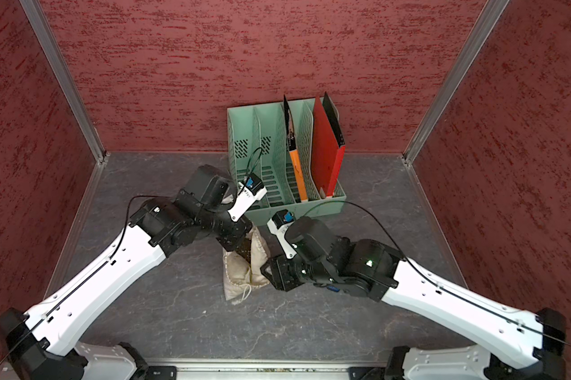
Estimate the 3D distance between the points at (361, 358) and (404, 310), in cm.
18.1
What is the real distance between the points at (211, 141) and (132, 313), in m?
0.652
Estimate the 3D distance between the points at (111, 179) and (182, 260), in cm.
43.2
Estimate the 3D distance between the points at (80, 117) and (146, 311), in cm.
68.1
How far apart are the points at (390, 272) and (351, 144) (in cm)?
84.5
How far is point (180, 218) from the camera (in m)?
0.482
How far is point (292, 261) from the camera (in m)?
0.617
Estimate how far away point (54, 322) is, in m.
0.402
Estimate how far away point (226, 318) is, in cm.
85.4
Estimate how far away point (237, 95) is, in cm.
106.6
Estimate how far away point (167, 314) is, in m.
0.861
